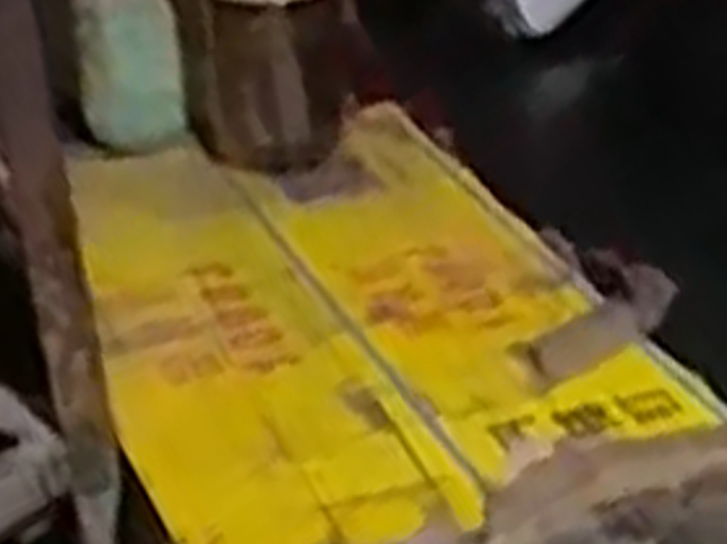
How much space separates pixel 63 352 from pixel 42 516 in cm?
6.9

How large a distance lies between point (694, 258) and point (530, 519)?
0.389 metres

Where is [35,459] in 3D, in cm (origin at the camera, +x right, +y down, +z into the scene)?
(-12.9, 7.4, 73.6)

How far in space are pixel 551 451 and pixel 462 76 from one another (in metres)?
0.602

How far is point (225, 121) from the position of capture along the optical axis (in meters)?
1.054

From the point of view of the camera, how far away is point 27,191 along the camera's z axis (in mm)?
698

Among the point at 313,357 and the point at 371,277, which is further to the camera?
the point at 371,277

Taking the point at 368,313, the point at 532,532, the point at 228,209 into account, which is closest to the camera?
the point at 532,532

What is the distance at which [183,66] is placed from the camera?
3.480ft

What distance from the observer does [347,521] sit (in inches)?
27.17

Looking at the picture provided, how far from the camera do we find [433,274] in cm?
89.6

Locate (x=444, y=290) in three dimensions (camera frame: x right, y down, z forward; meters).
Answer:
(0.039, 0.009, 0.882)

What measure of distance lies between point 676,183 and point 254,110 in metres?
0.246

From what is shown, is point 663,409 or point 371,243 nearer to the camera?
point 663,409

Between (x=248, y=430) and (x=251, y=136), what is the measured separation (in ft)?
1.088

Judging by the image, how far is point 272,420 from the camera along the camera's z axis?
762 millimetres

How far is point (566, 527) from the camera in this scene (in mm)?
682

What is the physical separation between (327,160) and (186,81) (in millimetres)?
93

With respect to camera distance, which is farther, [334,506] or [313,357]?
[313,357]

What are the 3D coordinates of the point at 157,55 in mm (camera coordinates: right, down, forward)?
(-120, -126, 1087)

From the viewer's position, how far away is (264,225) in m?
0.961

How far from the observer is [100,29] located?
3.536ft

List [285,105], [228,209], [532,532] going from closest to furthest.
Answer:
[532,532] → [228,209] → [285,105]
